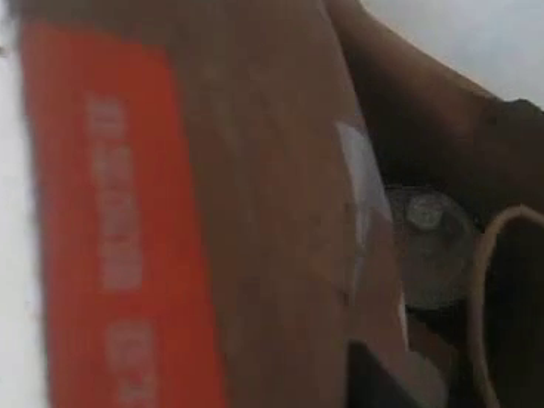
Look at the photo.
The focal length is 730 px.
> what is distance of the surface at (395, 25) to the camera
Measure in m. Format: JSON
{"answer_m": 0.596}
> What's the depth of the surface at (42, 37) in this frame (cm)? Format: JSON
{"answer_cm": 6.7}
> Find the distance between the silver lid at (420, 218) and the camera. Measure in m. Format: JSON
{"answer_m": 0.392}
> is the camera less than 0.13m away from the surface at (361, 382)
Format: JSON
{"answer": true}
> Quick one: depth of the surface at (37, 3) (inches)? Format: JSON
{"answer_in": 2.7}
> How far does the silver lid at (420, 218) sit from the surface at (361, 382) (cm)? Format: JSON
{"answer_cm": 29.9}
